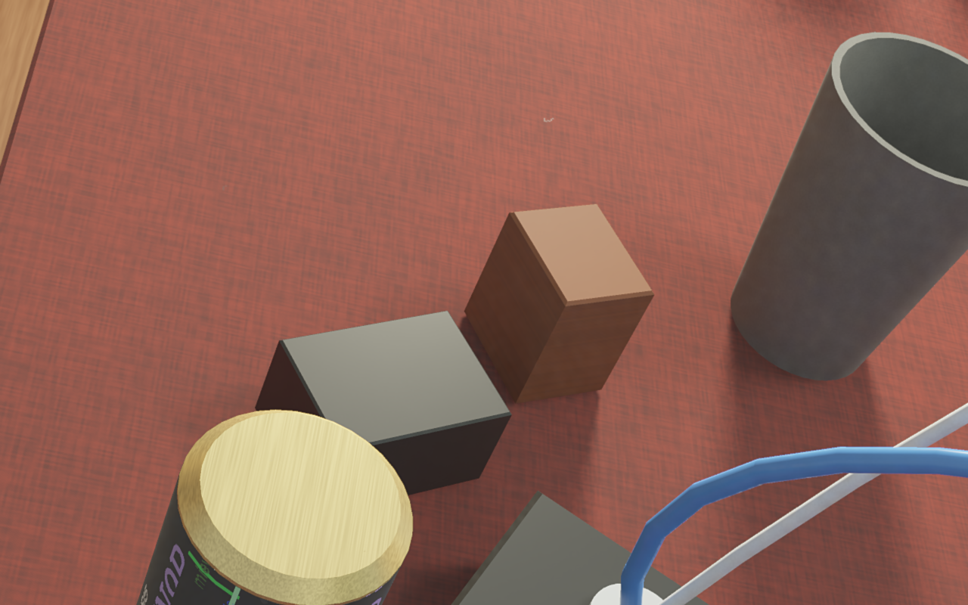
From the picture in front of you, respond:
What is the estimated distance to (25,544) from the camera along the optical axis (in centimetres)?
51.7

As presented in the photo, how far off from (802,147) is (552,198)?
0.112m

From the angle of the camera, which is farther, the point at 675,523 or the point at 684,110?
the point at 684,110

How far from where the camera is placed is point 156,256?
2.009ft

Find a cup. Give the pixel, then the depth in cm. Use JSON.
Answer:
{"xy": [860, 208], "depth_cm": 61.3}

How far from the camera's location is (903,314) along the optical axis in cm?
65.8

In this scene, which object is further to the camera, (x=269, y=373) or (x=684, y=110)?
(x=684, y=110)

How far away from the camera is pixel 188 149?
0.655 metres

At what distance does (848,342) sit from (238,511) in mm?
339

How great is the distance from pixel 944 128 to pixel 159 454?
1.032 ft

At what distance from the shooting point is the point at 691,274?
0.699m

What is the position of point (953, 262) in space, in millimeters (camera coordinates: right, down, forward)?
(168, -14, 637)

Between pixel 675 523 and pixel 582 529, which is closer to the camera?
pixel 675 523

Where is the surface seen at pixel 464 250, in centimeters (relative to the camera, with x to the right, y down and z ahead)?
(-0.7, -1.9, 66.6)

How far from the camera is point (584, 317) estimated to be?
59.4 centimetres

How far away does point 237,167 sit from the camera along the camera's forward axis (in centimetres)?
65.7

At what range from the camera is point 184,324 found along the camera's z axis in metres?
0.595

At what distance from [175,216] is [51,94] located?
72mm
